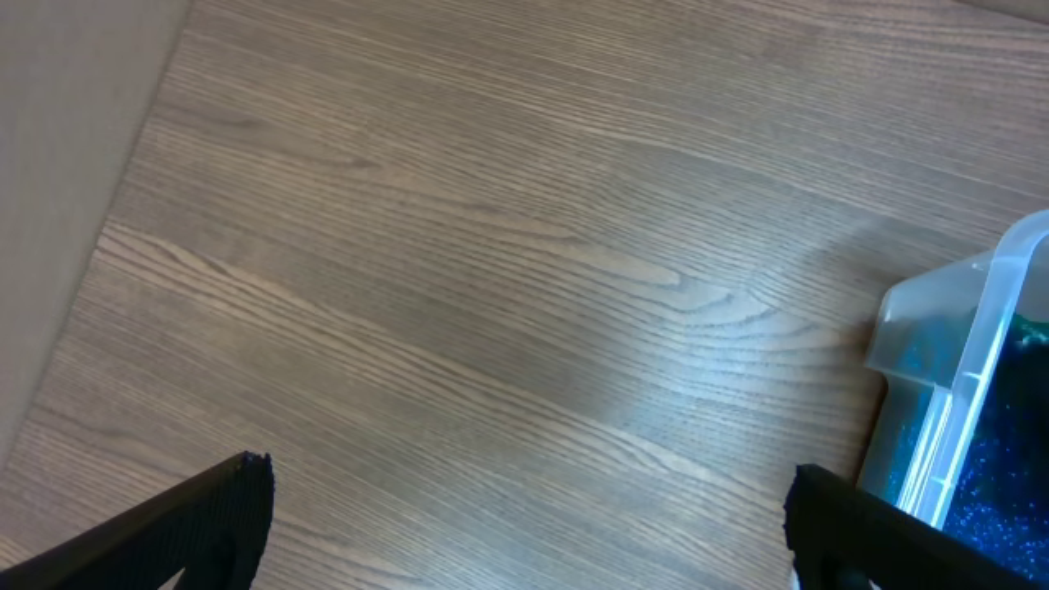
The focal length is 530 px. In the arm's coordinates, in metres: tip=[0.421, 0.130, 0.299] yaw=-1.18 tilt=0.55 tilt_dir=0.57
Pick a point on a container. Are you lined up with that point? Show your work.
Container: at (944, 317)
Where the gripper would land: (571, 378)
Error right in the picture ≈ 0.206 m
Error up in the picture ≈ 0.041 m
Picture right, in the arm's axes = (cos(yaw), sin(yaw)) = (cos(-1.18), sin(-1.18)) = (0.381, -0.925)
Picture up, in the arm's axes = (-sin(yaw), cos(yaw)) = (0.925, 0.381)
Move = error right × picture right + error up × picture up = 0.206 × (0.381, -0.925) + 0.041 × (0.925, 0.381) = (0.116, -0.175) m
New position = tip + move = (0.421, 0.130) + (0.116, -0.175) = (0.537, -0.045) m
Length of the move = √(0.116² + (-0.175)²) = 0.210 m
Lined up (within 0.02 m)? 0.210 ≥ 0.02, so no
